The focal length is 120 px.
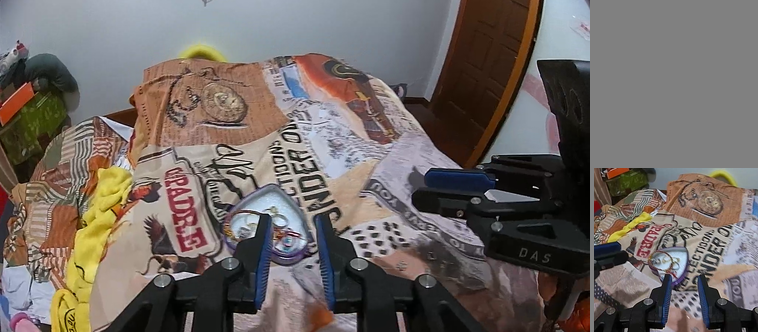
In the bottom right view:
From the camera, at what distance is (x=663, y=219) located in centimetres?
53.4

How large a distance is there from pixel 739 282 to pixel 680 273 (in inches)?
4.94

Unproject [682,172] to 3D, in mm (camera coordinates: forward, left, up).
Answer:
(1297, -64, 941)

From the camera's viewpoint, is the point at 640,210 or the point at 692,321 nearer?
the point at 692,321

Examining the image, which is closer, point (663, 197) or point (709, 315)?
point (709, 315)

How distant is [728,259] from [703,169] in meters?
1.272

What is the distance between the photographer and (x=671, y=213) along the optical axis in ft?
1.761

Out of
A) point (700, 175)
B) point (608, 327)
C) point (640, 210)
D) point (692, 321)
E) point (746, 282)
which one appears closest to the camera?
point (608, 327)

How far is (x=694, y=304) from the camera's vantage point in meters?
0.199

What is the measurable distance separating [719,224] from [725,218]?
2.18 inches

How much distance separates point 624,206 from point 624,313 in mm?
1098

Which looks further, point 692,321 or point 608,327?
point 692,321

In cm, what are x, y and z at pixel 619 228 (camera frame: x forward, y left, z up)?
(71.7, 35.5, 13.4)

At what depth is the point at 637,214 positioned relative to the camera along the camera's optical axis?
0.890 m

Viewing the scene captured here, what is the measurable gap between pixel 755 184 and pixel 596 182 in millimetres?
2000

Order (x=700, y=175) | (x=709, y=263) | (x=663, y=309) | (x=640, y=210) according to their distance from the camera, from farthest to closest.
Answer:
(x=640, y=210) → (x=700, y=175) → (x=709, y=263) → (x=663, y=309)

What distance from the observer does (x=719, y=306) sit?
7.1 centimetres

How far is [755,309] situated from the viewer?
6.2 centimetres

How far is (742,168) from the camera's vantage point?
917 mm

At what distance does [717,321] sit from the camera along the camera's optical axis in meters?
0.064

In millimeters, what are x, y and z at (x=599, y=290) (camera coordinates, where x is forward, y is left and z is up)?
(276, 209, -109)

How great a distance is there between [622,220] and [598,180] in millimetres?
1179

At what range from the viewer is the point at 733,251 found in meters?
0.303
